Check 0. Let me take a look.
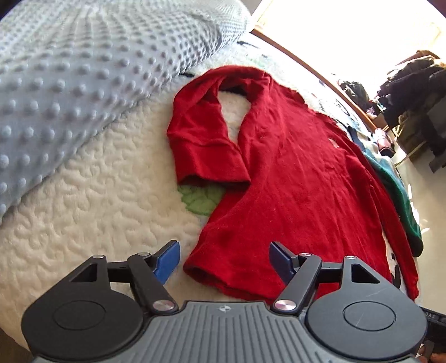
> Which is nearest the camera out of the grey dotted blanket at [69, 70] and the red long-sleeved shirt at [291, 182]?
grey dotted blanket
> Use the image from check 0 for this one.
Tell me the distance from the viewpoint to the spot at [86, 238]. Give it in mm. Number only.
141
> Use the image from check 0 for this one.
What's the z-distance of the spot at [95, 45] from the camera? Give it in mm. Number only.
132
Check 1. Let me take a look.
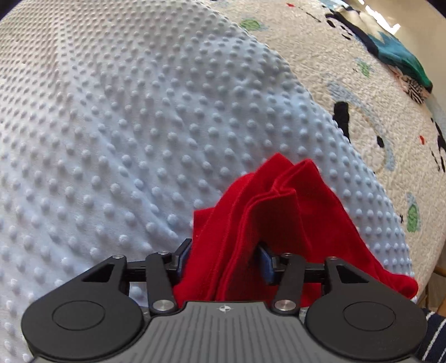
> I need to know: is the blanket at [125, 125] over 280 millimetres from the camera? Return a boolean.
false
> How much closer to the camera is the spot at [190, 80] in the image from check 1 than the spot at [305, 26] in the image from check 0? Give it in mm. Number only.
1478
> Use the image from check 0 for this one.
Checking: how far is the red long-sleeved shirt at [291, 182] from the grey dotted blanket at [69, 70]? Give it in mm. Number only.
308
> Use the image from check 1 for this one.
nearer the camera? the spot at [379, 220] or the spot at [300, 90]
spot at [379, 220]
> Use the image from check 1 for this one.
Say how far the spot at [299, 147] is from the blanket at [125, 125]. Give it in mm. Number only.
187
